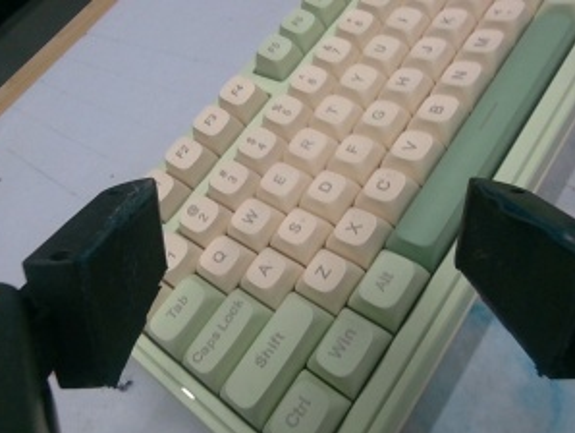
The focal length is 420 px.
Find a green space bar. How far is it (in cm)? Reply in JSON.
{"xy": [421, 238], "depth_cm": 13.4}
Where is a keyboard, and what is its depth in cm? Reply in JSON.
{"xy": [398, 97], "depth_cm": 16.6}
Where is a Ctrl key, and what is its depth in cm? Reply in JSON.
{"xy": [311, 410], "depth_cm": 11.9}
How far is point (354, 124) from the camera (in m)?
0.17
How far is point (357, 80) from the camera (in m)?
0.17
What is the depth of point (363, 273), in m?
0.14
